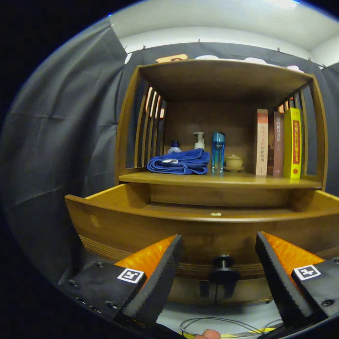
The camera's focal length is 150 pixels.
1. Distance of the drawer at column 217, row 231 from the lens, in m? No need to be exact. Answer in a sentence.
The z-distance from the camera to the drawer at column 217, row 231 is 0.15 m.
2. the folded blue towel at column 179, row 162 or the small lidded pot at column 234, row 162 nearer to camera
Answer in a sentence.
Between the small lidded pot at column 234, row 162 and the folded blue towel at column 179, row 162, the nearer to the camera turns out to be the folded blue towel.
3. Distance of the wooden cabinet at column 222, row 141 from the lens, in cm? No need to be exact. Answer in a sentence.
From where the picture was taken, the wooden cabinet at column 222, row 141 is about 62 cm away.
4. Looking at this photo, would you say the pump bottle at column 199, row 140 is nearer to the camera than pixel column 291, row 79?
nope
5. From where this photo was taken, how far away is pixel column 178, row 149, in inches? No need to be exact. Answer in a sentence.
Pixel column 178, row 149 is at a depth of 27 in.
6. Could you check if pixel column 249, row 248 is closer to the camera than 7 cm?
nope
